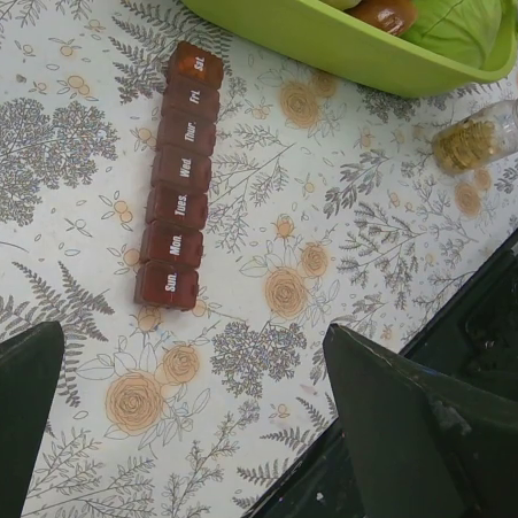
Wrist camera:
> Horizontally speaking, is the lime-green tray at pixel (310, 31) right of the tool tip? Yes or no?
yes
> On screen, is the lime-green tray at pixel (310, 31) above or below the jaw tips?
above
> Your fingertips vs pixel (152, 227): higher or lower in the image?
lower
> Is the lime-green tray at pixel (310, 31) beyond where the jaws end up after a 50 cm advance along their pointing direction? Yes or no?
no
